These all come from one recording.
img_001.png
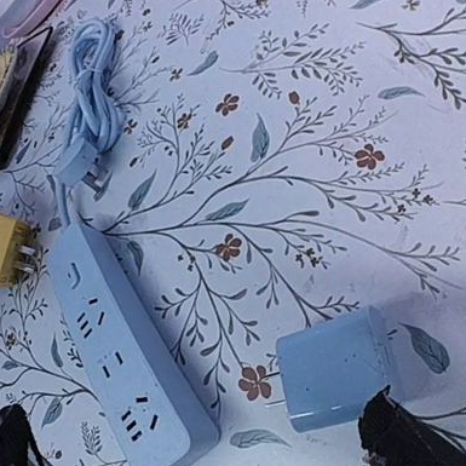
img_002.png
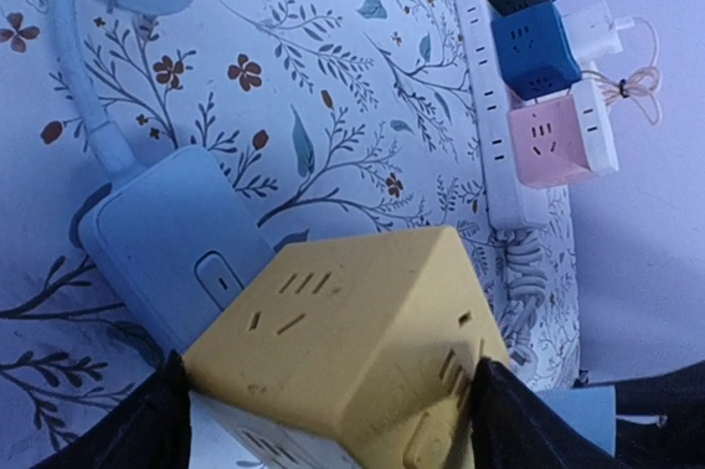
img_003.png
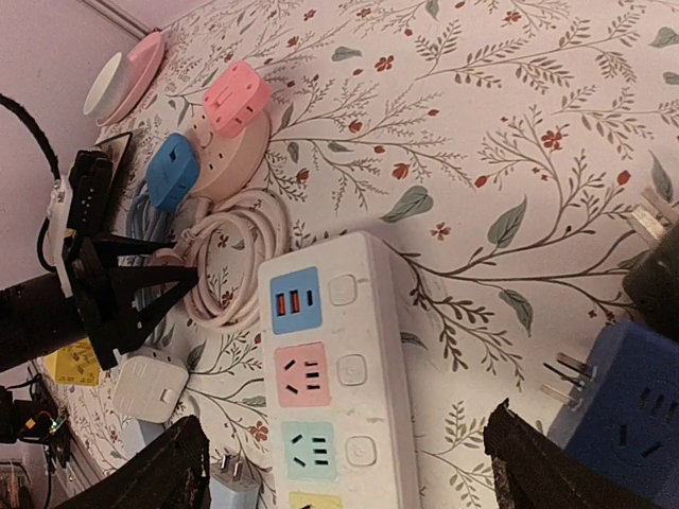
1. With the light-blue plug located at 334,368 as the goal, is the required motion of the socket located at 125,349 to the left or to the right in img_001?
Right
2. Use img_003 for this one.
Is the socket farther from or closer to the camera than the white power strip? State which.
Farther
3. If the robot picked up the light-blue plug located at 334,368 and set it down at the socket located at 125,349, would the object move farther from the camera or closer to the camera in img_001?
Farther
